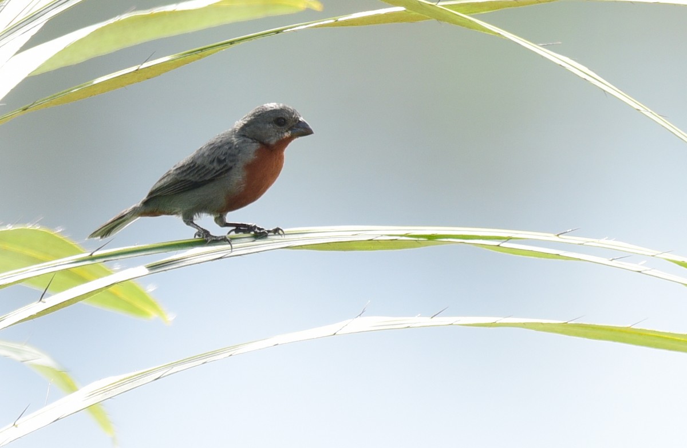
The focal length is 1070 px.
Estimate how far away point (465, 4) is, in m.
0.300
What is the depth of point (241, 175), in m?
0.427
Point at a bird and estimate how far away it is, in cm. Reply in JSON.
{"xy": [222, 175], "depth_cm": 42.8}
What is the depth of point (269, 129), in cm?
44.7
